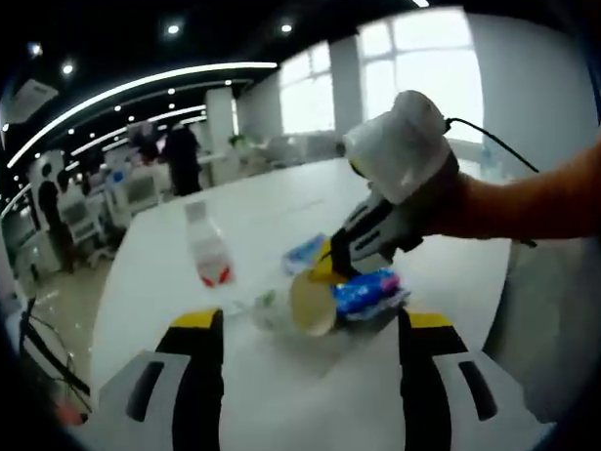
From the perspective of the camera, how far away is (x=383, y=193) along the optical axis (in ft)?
0.46

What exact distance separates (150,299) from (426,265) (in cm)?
53.3

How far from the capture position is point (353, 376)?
0.591ft

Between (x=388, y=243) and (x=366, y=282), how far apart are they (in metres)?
0.14

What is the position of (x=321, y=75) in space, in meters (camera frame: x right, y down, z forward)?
(0.340, -2.705, 3.028)

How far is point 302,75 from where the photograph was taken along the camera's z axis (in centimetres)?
337.3

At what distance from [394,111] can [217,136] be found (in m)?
5.93

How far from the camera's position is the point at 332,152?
2765mm

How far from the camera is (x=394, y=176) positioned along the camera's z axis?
0.12m

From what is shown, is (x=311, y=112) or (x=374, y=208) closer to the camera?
(x=374, y=208)

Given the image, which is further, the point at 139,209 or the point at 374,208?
the point at 139,209

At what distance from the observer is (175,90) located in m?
3.55

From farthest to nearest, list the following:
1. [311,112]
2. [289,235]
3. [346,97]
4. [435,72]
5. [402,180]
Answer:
[311,112], [346,97], [435,72], [289,235], [402,180]

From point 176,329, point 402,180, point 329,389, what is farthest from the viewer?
point 329,389

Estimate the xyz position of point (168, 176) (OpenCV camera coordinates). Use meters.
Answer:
(-1.669, -0.611, 2.184)

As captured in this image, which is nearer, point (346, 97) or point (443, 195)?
point (443, 195)

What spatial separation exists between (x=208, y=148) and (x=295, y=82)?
3158 millimetres

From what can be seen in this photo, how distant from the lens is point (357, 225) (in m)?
0.20

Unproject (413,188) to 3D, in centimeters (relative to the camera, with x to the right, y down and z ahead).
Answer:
(7.5, -2.4, 12.2)

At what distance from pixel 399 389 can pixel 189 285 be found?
37.9cm

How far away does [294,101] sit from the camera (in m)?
3.87

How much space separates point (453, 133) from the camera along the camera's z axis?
67.89 inches

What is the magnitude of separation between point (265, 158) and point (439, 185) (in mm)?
3302
